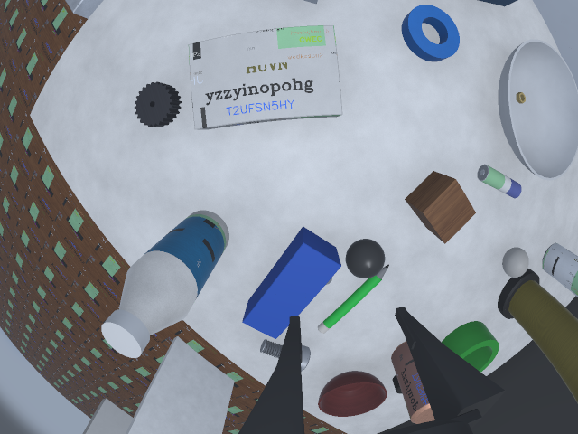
the box seen at 265,77 axial distance ahead of gripper:
0.109 m
hand move to the battery:
right by 0.208 m, up by 0.070 m, forward by 0.110 m
wrist cam up-down from the tool axis to the bottle:
up by 0.014 m
Image up/down needed from the gripper's centerline for the bolt:
down
fingertips → the marker:
0.155 m
